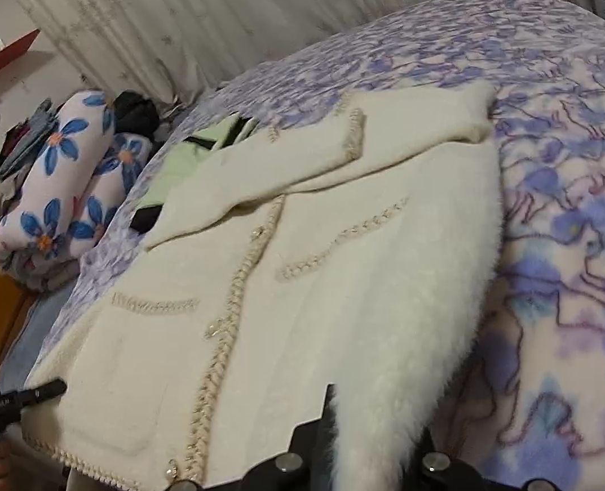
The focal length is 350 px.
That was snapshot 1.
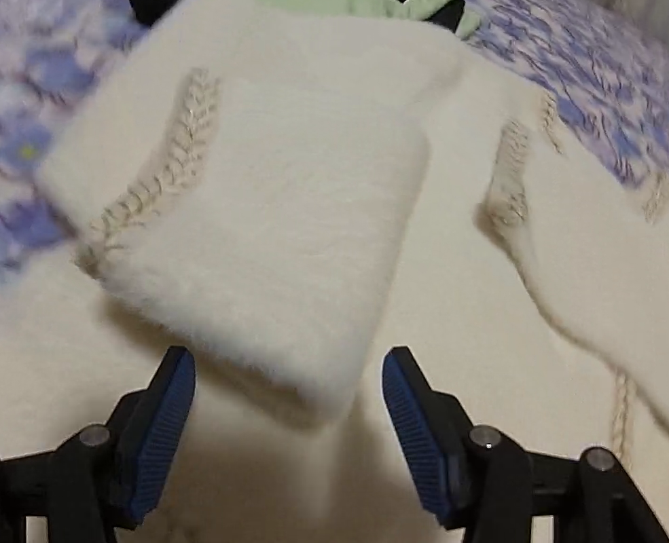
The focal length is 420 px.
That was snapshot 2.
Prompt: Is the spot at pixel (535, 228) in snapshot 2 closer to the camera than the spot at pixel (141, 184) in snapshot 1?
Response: yes

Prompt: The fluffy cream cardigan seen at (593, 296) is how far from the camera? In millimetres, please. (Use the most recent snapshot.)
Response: 223

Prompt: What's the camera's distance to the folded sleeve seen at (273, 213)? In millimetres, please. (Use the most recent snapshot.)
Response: 143

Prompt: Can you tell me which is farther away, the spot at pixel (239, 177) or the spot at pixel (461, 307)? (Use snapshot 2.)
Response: spot at pixel (461, 307)

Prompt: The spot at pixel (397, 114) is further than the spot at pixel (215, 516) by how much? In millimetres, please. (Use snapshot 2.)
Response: 80

